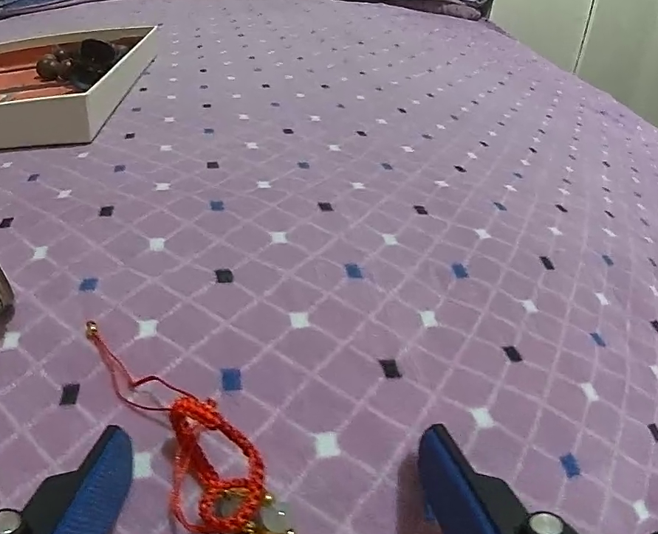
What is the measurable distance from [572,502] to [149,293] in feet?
0.539

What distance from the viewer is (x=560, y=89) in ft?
2.021

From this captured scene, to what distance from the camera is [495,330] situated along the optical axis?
0.173m

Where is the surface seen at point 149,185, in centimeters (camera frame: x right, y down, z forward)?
(-9.1, -4.4, 22.1)

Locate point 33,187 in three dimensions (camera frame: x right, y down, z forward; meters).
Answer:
(-0.158, -0.048, 0.208)

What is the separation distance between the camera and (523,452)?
0.129 meters

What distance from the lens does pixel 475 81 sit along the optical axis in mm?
507

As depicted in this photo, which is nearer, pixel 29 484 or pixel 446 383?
pixel 29 484

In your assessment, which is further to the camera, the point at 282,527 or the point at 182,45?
the point at 182,45

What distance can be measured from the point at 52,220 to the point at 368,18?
78.0 centimetres

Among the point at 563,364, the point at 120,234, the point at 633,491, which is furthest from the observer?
the point at 120,234

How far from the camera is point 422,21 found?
89.7 centimetres

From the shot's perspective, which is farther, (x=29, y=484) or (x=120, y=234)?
(x=120, y=234)

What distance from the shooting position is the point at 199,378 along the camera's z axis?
0.134 metres

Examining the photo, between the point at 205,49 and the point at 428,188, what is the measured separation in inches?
13.28

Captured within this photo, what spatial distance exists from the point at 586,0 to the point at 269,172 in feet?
5.024

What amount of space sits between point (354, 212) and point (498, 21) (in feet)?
4.215

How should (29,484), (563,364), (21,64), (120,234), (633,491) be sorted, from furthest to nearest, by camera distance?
(21,64)
(120,234)
(563,364)
(633,491)
(29,484)

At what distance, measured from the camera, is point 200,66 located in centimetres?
40.6

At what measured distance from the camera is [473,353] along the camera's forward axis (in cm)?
16.1

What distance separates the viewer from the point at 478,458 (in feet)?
0.413

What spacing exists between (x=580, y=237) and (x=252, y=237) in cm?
19.3

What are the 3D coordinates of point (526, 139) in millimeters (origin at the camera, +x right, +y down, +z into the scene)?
(181, -118, 377)
